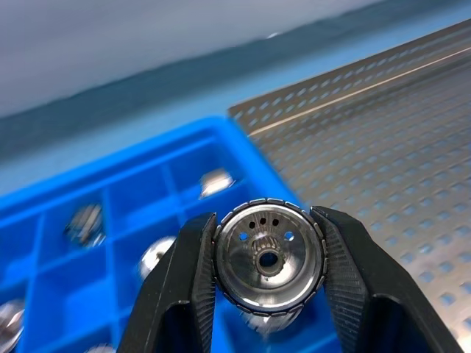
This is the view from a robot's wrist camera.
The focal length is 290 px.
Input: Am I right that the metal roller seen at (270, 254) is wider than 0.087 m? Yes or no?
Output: No.
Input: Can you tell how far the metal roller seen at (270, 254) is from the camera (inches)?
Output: 3.7 in from the camera.
